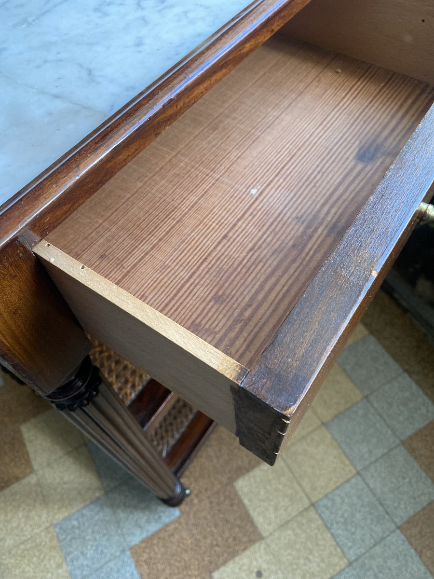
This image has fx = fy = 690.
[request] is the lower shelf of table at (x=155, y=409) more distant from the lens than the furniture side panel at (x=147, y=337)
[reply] Yes.
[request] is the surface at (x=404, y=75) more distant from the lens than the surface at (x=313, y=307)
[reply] Yes.
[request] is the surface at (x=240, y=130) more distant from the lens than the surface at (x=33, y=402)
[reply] No.
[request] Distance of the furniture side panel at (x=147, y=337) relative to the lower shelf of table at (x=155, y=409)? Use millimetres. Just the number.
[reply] 465
